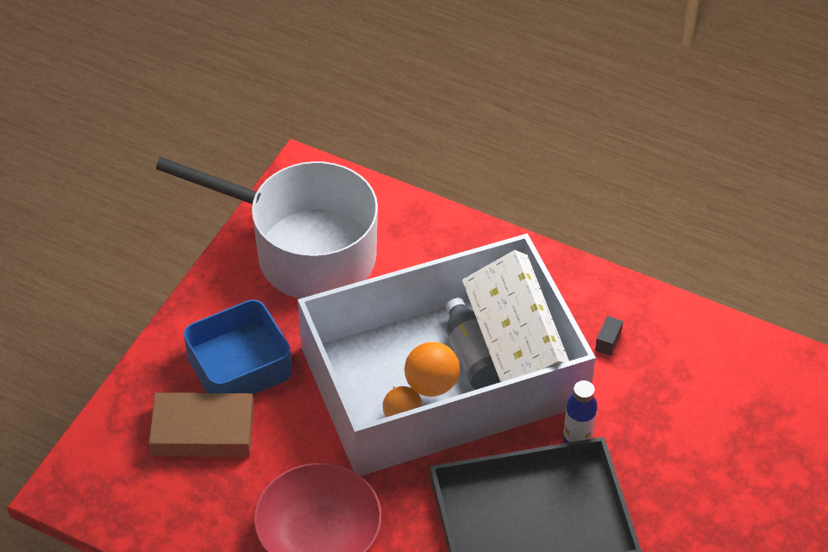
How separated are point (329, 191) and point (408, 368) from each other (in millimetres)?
418

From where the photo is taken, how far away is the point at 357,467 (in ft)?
8.855

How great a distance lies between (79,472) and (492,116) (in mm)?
1668

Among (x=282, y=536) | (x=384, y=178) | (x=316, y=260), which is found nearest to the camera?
(x=282, y=536)

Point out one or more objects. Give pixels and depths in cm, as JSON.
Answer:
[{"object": "bottle", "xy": [470, 345], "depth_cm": 279.4}, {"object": "box", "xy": [202, 424], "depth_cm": 273.4}]

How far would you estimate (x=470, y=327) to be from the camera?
9.226 ft

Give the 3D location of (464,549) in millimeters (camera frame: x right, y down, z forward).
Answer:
(73, 396, 2636)

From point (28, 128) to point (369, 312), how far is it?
1.498 meters

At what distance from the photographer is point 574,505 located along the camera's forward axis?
2685 mm

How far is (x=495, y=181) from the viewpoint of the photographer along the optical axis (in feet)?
13.035

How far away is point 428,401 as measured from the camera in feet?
9.194

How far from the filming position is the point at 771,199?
12.941 ft

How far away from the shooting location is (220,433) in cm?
272.4

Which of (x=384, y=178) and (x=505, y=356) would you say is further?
(x=384, y=178)

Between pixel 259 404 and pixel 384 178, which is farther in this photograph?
pixel 384 178

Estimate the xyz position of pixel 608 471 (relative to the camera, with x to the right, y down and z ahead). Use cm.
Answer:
(28.8, 29.0, 270.4)

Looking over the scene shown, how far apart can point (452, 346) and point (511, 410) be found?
16.0 cm

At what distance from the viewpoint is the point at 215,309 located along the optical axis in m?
2.918
